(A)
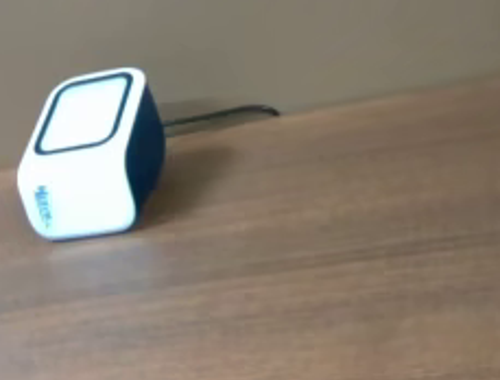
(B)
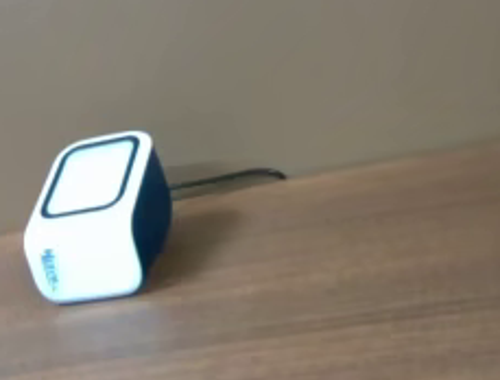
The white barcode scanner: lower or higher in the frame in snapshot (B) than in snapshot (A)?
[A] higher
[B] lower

B

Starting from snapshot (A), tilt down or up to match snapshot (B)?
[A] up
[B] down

A

